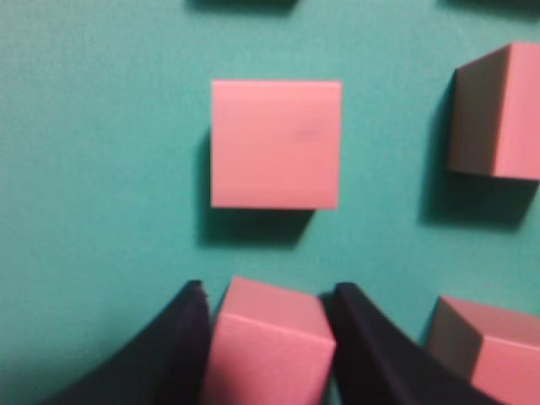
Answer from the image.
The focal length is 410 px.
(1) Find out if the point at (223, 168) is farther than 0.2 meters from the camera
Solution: Nope
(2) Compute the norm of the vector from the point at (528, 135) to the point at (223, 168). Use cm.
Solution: 7.1 centimeters
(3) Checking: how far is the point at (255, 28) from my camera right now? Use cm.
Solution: 12.4 centimeters
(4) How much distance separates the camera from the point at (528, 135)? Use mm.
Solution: 96 millimeters
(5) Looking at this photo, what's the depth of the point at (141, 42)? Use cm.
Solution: 12.5 centimeters
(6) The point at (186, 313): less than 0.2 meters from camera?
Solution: Yep
